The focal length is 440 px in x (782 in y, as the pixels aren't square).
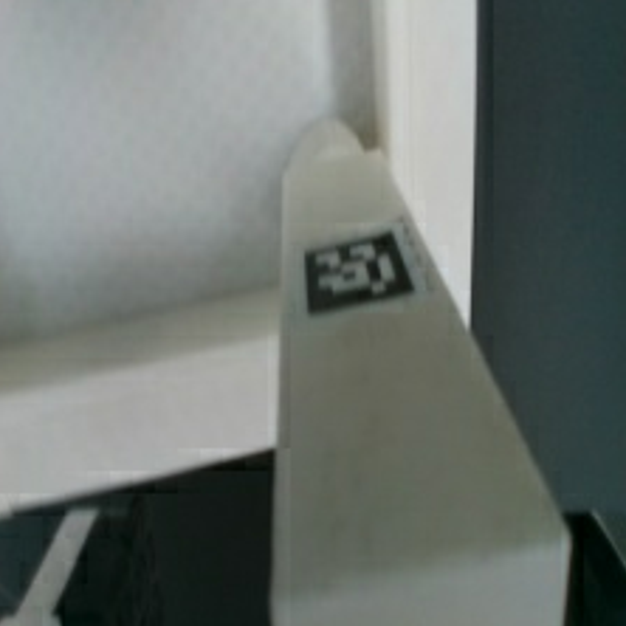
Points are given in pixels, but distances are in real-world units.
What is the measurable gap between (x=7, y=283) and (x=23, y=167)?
0.03 m

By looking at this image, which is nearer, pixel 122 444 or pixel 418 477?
pixel 418 477

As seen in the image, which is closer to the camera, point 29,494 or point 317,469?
point 317,469

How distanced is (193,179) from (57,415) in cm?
6.7

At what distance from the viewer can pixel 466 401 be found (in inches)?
2.79

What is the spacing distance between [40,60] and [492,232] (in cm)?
17.3

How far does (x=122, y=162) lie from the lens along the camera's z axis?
16.4 cm

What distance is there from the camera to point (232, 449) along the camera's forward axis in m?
0.17

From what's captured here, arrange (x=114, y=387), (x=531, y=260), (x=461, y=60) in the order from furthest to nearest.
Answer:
(x=531, y=260), (x=114, y=387), (x=461, y=60)

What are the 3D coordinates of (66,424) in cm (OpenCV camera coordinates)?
(-8.8, 2.2, 16.0)

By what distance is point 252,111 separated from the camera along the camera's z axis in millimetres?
163

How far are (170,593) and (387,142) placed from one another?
16.0cm

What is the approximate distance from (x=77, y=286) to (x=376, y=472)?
149 mm

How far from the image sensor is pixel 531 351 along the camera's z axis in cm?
19.8

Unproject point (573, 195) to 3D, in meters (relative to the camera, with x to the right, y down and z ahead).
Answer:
(0.107, -0.027, 0.182)

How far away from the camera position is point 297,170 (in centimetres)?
14.4

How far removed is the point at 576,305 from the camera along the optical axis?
0.19 meters

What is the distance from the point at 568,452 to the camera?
21.3cm

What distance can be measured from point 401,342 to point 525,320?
136 millimetres

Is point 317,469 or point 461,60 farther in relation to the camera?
point 461,60

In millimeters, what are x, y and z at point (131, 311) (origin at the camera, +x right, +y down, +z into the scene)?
(-72, 0, 177)

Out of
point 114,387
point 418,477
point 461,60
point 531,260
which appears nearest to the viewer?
point 418,477

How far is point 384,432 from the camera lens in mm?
69
